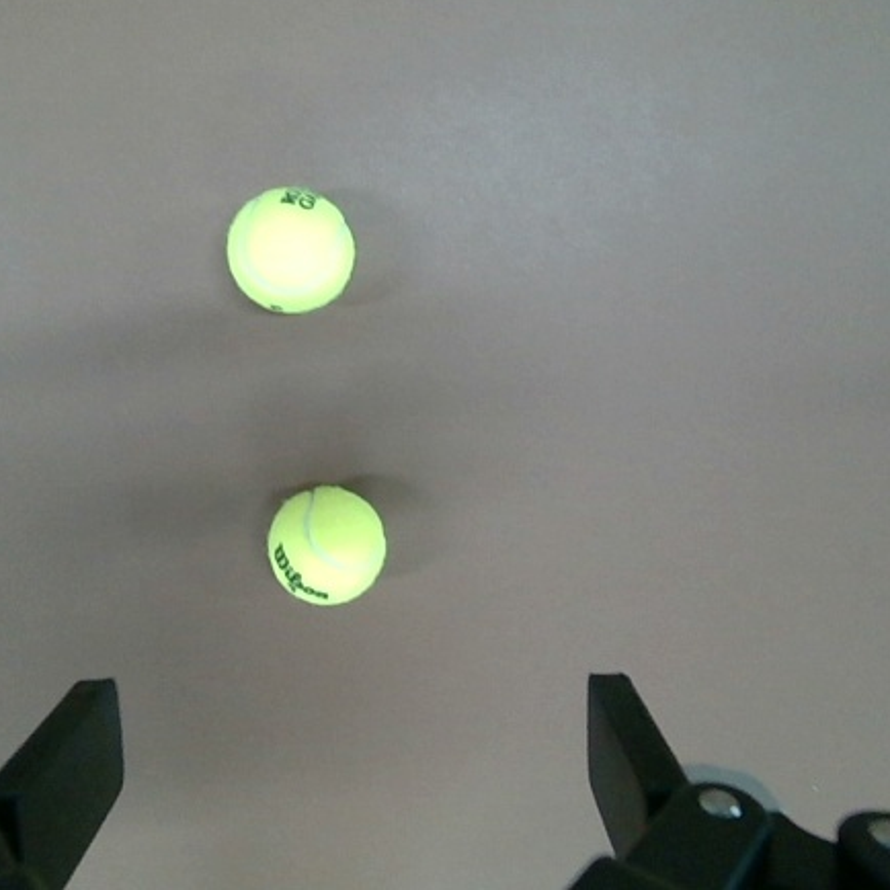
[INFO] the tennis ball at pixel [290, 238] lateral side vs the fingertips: Left.
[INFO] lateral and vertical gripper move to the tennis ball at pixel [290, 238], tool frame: Left: 4.6 cm; up: 11.3 cm.
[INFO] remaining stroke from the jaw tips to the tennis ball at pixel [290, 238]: 25.5 cm.
